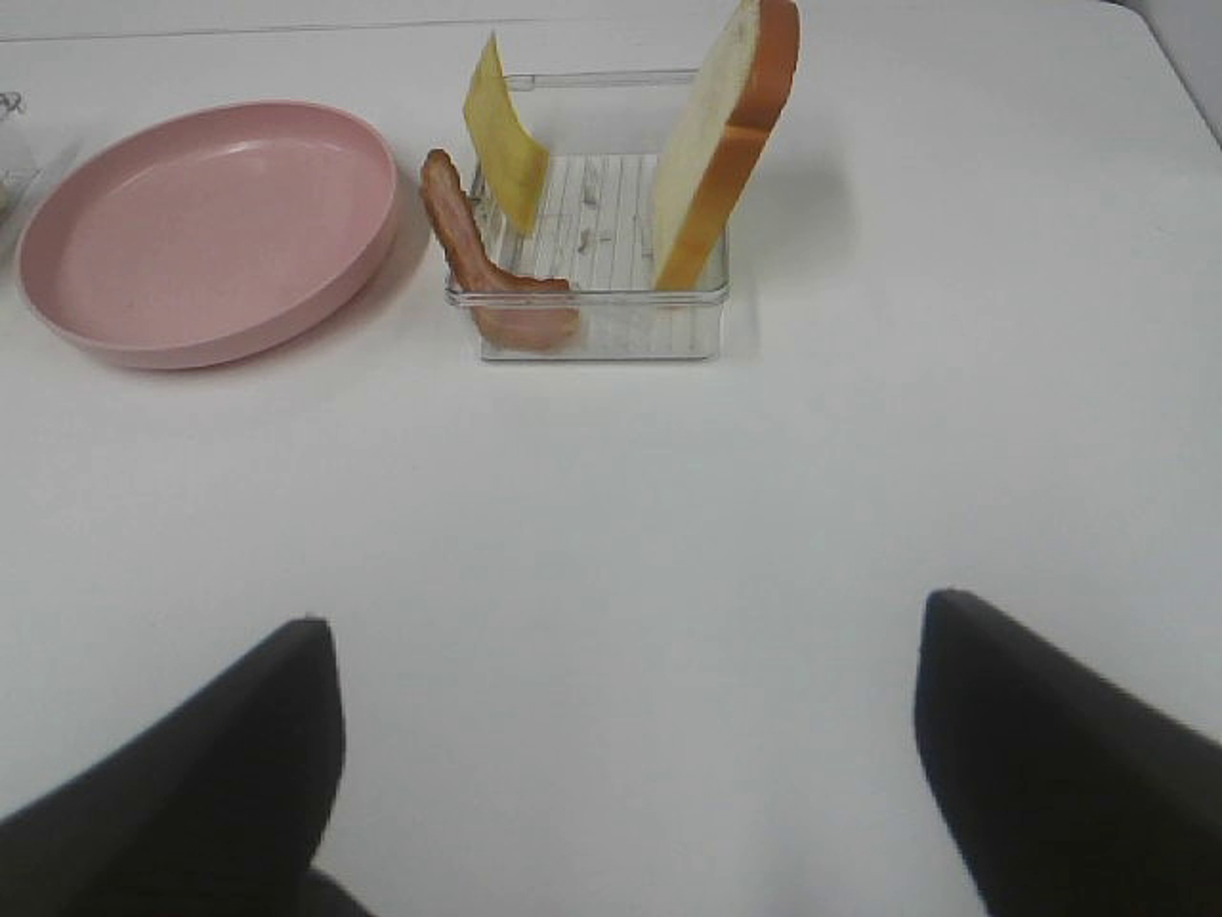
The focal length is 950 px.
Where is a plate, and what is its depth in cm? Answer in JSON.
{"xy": [210, 237], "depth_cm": 55.0}
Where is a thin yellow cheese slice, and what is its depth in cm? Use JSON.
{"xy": [510, 153], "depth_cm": 53.8}
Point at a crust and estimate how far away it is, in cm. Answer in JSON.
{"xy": [766, 94], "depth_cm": 40.9}
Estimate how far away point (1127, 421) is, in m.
0.431
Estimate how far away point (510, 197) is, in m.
0.529
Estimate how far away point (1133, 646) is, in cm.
36.3
